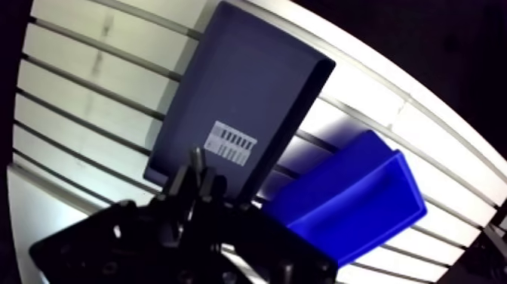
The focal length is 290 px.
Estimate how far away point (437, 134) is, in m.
0.322
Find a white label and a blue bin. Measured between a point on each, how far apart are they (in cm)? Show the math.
White label: at (229, 143), depth ≈ 32.1 cm
Blue bin: at (352, 202), depth ≈ 36.3 cm
Difference in the image plane ≈ 17.6 cm
Depth difference = 36.3 - 32.1 = 4.2 cm
Straight-line distance = sqrt(difference in the image plane^2 + depth difference^2) = sqrt(17.6^2 + 4.2^2) = 18.1 cm
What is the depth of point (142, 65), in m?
0.295
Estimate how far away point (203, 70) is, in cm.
28.7
